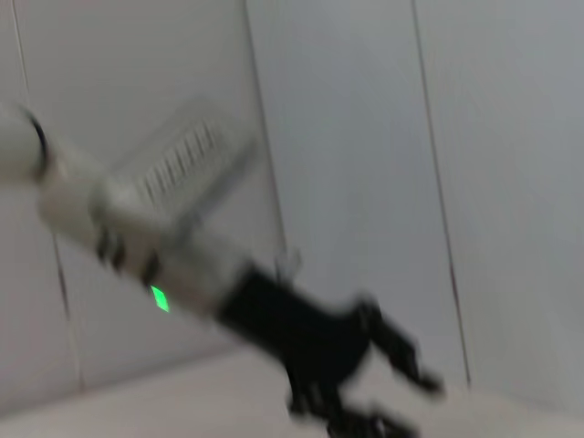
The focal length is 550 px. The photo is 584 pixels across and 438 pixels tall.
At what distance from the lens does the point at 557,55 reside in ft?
1.65

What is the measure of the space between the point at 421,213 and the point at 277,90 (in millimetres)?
379

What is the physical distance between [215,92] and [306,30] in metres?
0.20

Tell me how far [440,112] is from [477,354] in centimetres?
27.5

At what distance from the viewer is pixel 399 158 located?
692 mm

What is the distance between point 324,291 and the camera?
2.884ft

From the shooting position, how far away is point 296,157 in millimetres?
907

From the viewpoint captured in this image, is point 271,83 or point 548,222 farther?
point 271,83

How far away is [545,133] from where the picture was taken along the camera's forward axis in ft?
1.71

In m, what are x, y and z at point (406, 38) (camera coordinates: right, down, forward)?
(0.128, -0.215, 0.659)

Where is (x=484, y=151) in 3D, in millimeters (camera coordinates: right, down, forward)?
(195, -73, 582)

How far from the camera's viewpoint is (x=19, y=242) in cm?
80.9

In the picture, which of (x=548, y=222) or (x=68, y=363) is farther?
(x=68, y=363)

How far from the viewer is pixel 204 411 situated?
642 mm

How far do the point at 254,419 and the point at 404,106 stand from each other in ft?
1.32

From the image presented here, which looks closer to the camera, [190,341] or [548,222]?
[548,222]

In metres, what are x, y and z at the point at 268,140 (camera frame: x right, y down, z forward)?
(-0.052, -0.143, 0.980)

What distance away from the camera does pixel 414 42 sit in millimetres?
649

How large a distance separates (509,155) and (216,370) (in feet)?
1.61

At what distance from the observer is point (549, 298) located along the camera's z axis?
0.54 meters

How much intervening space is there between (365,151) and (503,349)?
306 millimetres
